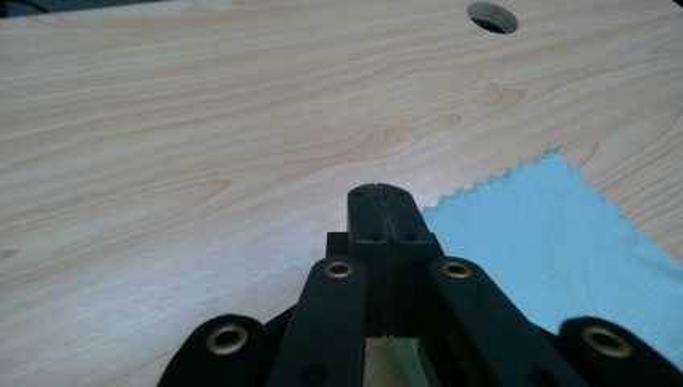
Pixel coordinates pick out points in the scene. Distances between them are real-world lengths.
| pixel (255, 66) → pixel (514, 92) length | 19.7 centimetres |
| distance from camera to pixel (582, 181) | 23.2 centimetres |
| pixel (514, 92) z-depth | 27.1 centimetres |
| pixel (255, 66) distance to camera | 24.4 centimetres |
